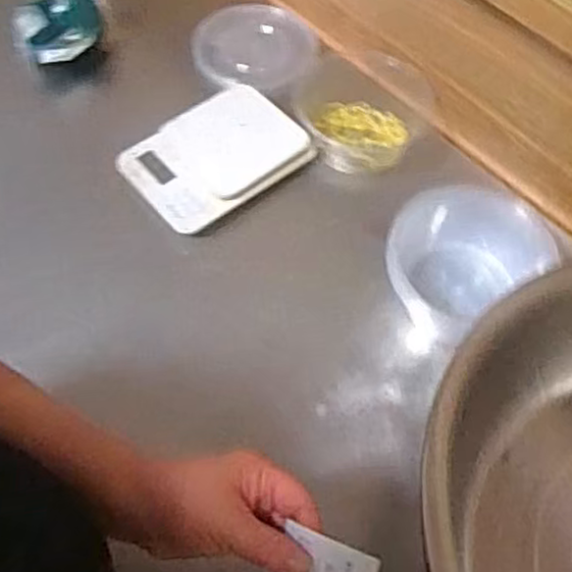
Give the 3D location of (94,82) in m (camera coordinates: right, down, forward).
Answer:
(-0.259, -0.276, 0.919)

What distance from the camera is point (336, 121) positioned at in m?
0.858

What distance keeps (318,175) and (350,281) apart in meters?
0.147

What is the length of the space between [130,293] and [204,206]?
0.131 m

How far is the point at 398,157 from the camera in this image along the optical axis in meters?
0.824

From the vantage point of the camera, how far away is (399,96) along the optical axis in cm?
89.0

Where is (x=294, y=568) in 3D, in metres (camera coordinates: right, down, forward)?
(0.006, 0.163, 0.431)

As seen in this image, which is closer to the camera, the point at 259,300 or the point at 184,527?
the point at 184,527

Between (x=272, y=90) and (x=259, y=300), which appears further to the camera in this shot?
(x=272, y=90)

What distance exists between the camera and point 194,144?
80.8 centimetres

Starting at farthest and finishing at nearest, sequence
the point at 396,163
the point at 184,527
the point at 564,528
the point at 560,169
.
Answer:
the point at 396,163 → the point at 560,169 → the point at 564,528 → the point at 184,527

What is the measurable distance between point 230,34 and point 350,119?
23.9 cm

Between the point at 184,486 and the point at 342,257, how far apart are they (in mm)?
394

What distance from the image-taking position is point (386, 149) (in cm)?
82.9

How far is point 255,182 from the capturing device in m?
0.775

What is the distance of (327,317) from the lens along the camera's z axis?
76.0 cm

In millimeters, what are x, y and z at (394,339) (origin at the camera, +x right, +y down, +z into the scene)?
(115, 54, 730)

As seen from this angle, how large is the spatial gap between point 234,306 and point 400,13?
1.339 feet

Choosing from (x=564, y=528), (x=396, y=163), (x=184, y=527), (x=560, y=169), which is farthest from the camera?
(x=396, y=163)

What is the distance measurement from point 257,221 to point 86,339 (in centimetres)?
23.2

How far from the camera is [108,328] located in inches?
30.36

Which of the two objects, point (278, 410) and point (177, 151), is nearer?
point (278, 410)

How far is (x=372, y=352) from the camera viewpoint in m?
0.730
